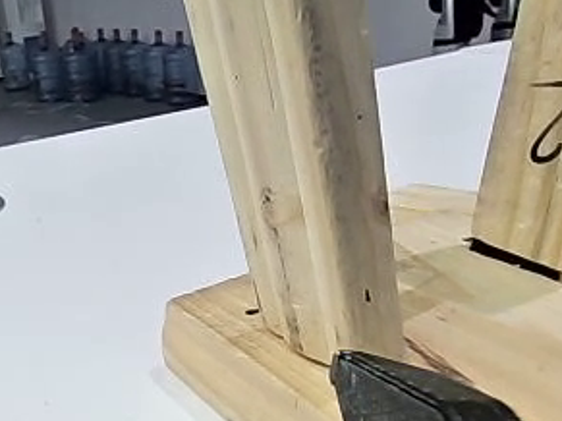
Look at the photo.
Q: How far from point (421,244) is the board at pixel (541,391) (metres)?
A: Around 0.089 m, point to point.
Q: Depth-wise, point (346,420) or the board at pixel (541,391): which comes first?
A: Point (346,420), by the look of it.
Q: I'd like to know how much farther point (421,244) is than point (116,348) from where the camera is. Measure in metres.
A: Around 0.035 m deeper.
Q: Compute the norm of the vector from point (311,242) to point (116,348). Measure in metres.
A: About 0.099 m.
Q: As seen in the photo, which lies farther from the camera: point (420,342) or point (528,244)?
A: The more distant is point (528,244).
